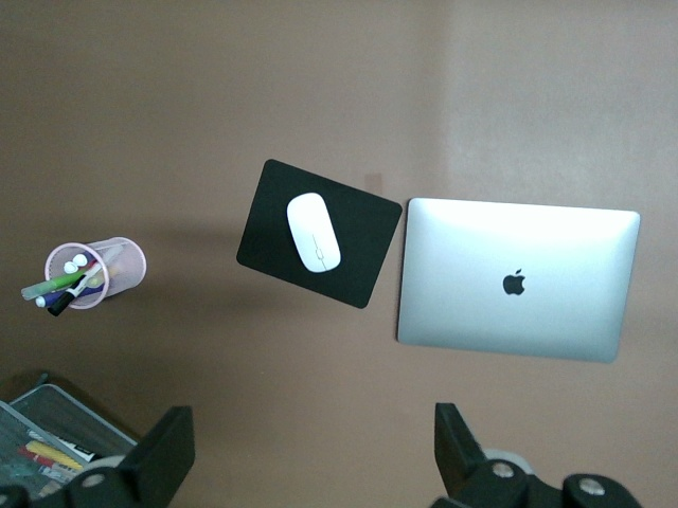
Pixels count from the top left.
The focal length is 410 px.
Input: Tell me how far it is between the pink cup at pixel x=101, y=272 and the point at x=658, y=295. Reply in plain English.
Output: A string stretched from the pink cup at pixel x=101, y=272 to the point at x=658, y=295 would measure 75.7 centimeters.
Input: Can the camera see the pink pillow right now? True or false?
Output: False.
